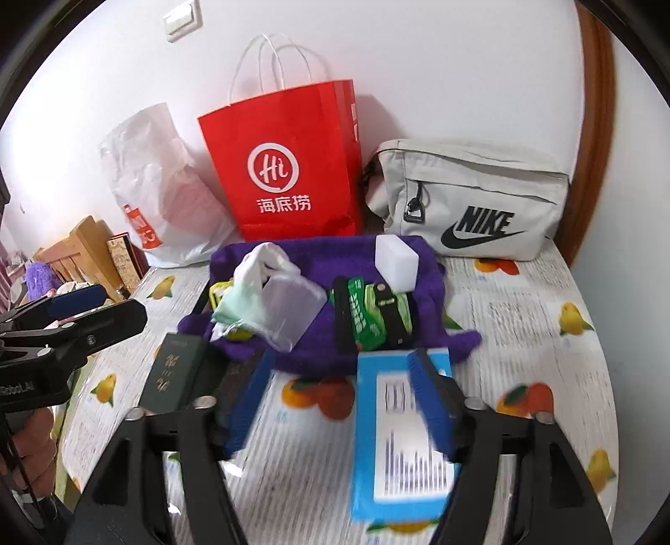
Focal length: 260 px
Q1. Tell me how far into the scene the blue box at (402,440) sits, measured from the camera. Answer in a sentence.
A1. The blue box at (402,440) appears at a camera distance of 0.175 m.

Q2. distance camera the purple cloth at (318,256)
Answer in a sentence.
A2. The z-distance from the camera to the purple cloth at (318,256) is 0.419 m.

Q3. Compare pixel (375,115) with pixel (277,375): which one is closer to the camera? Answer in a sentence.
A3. When pixel (375,115) and pixel (277,375) are compared by distance to the camera, the closer is pixel (277,375).

